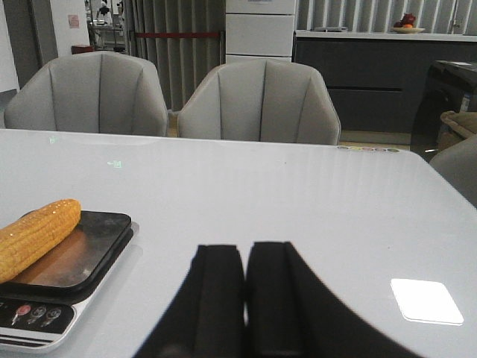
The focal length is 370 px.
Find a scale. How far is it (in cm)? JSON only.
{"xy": [43, 301], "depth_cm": 34.2}
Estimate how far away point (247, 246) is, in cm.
47.8
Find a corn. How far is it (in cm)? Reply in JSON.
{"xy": [27, 239], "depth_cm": 35.6}
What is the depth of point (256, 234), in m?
0.51
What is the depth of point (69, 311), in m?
0.33
